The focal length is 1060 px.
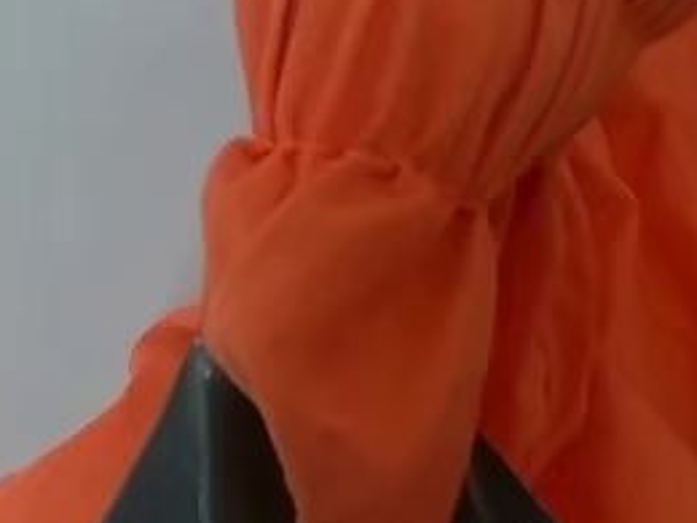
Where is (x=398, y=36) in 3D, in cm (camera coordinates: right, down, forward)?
(0.3, -1.4, 7.0)

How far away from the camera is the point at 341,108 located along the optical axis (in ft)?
0.230

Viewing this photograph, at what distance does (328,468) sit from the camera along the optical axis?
0.065 metres

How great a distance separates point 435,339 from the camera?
6.7cm

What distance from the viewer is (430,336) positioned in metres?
0.067

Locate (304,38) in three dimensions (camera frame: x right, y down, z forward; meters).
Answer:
(-0.003, -0.015, 0.071)

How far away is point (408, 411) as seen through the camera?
0.217 feet

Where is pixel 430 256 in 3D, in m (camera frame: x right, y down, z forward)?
(0.005, 0.000, 0.067)

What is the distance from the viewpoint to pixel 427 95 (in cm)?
7.0

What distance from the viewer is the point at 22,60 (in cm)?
32.8

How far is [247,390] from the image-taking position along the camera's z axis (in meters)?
0.066

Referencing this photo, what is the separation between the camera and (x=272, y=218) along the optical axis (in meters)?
0.068
